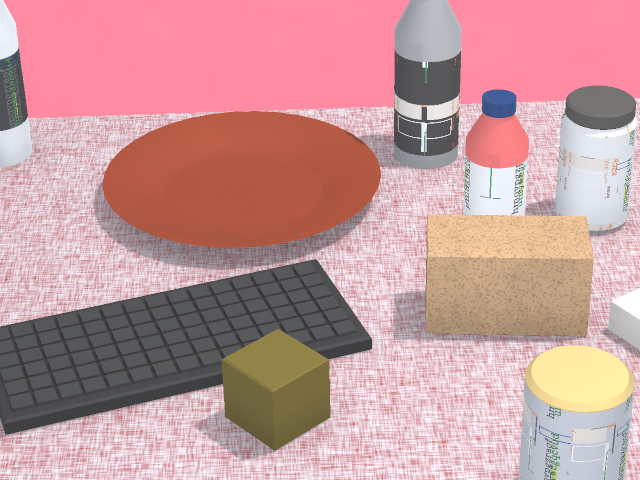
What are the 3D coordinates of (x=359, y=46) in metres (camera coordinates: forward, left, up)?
(1.702, -0.043, 0.211)

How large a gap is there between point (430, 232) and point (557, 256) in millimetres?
107

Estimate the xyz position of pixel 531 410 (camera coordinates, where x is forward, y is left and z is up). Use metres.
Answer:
(1.057, -0.143, -0.116)

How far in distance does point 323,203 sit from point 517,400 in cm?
33.4

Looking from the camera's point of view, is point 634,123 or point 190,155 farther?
point 190,155

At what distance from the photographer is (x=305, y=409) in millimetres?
1172

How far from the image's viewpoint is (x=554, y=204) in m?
1.469

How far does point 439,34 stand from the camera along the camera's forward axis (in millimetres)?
1461

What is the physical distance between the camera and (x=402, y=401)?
121.6cm

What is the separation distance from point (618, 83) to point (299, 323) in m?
0.625

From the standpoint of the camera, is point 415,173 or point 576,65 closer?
point 415,173

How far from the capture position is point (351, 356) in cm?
126.8

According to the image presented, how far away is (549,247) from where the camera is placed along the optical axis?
125.9 cm

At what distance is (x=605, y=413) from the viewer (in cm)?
103.3

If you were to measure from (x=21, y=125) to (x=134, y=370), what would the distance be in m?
0.411

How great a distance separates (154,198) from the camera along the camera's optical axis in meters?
1.479

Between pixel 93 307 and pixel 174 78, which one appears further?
pixel 174 78
